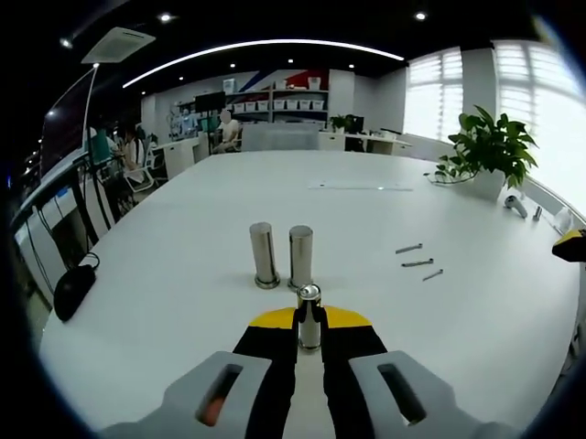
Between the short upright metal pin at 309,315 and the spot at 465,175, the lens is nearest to the short upright metal pin at 309,315.
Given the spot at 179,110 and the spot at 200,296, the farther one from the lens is the spot at 179,110.
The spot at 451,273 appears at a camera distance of 19.6 cm.
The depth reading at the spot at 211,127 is 318.2 cm.
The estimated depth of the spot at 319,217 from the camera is 32.1 cm.
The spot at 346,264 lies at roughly 22.0 cm from the camera.
